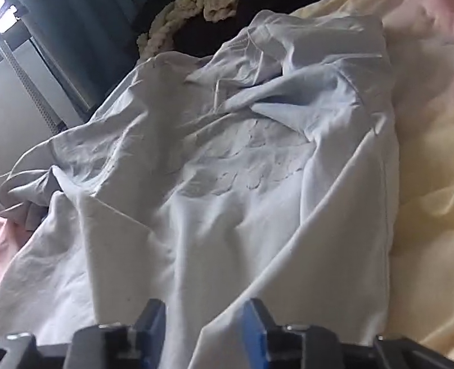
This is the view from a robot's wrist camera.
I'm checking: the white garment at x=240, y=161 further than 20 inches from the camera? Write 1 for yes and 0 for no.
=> 0
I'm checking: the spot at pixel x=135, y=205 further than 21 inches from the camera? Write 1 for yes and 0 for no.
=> 0
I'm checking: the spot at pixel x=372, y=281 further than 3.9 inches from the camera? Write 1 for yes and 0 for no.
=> 1
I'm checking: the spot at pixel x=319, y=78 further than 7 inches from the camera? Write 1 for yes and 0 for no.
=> 1
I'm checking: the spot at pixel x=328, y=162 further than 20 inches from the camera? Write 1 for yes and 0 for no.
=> 0
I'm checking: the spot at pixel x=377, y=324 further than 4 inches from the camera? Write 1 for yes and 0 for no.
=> 1
